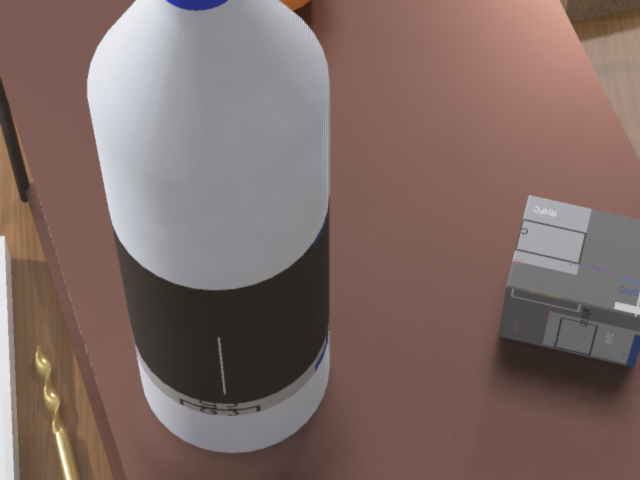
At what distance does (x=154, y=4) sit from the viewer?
0.66 meters

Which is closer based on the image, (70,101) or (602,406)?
(602,406)

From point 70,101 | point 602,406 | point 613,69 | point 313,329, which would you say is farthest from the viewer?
point 613,69

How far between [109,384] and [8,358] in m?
0.27

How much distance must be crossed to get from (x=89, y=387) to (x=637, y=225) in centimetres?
40.3

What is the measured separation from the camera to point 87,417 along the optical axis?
1165mm

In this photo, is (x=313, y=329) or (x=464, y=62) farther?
(x=464, y=62)

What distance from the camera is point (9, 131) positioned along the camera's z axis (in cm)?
116.9

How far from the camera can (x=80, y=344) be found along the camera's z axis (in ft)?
3.85

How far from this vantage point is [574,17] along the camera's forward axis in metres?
1.30

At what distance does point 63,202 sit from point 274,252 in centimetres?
24.1

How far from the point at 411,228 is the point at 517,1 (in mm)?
149

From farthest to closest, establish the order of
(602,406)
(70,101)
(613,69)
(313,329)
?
(613,69)
(70,101)
(602,406)
(313,329)

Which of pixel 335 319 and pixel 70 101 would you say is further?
pixel 70 101

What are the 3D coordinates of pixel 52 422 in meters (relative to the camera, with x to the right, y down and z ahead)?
(-0.159, 0.108, 1.154)

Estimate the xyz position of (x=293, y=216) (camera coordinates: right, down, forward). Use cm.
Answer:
(-1.0, -0.9, 72.8)

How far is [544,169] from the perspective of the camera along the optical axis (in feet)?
3.15

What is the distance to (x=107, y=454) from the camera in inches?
44.77

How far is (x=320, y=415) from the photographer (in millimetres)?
895

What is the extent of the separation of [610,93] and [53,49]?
43.3 cm

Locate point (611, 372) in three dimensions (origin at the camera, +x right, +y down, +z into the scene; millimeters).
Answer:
(136, 62, 905)

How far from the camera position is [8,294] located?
118.7cm

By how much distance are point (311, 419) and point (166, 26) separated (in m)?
0.29
